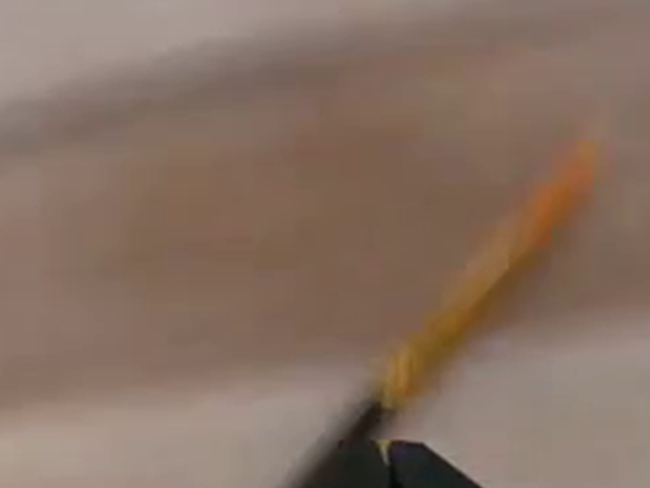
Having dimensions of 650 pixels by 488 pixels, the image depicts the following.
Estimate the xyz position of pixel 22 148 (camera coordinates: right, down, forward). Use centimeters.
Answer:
(-3.9, -1.2, 11.1)

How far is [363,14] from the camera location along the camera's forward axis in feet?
0.340

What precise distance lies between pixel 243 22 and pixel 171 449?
6.2 cm

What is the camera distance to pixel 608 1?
0.102 meters

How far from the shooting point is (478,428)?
4.84 inches

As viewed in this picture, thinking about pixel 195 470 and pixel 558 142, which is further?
pixel 195 470

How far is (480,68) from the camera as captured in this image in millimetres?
105

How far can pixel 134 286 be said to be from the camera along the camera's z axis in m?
0.118

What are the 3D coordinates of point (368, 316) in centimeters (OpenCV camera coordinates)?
(0.6, 1.0, 11.7)

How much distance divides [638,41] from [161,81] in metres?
0.057

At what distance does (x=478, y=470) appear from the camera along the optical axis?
0.413ft

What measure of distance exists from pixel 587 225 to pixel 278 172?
0.040m

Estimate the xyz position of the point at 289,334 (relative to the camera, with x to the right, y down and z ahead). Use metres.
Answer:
(-0.005, 0.013, 0.119)

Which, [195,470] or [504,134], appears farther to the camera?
[195,470]

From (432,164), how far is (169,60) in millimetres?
35

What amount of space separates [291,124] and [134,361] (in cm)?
4.1

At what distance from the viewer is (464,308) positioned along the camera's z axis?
0.116 metres

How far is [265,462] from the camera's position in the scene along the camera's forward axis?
0.127m

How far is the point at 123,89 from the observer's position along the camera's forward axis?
10.8cm

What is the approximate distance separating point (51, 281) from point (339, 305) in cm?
4.0
